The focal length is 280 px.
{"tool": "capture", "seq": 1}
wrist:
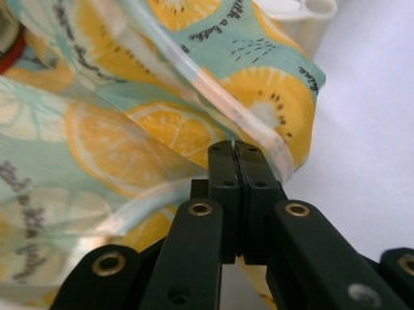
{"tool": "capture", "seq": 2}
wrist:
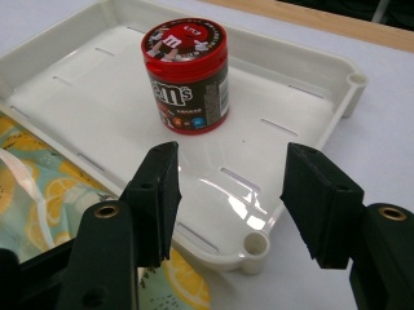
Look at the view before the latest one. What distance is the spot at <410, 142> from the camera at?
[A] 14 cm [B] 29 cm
A
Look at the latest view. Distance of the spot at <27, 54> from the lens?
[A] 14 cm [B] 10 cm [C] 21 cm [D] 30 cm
D
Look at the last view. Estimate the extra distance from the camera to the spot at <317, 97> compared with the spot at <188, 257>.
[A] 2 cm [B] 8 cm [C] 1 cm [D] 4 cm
B
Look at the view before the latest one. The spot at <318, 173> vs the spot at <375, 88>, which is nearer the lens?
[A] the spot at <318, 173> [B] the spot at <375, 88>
A
